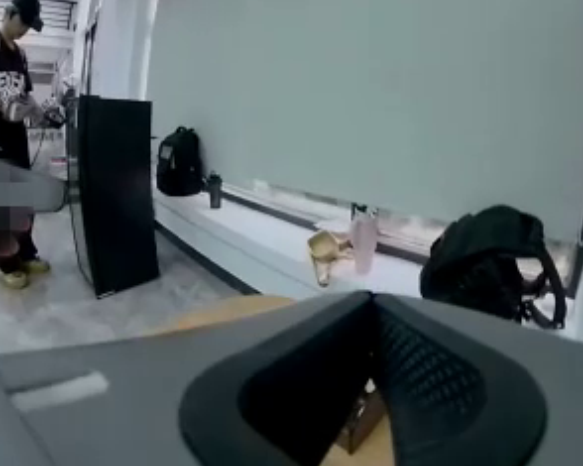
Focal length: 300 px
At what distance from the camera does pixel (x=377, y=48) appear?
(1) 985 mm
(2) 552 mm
1
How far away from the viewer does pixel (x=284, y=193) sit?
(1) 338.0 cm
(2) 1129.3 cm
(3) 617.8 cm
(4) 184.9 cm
4
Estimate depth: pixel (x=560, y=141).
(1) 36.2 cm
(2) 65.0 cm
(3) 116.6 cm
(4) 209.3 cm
2
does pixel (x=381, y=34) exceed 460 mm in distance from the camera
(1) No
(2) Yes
2
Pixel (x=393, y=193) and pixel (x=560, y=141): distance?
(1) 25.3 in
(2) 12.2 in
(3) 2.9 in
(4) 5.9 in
1
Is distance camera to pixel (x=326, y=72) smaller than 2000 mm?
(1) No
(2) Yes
2
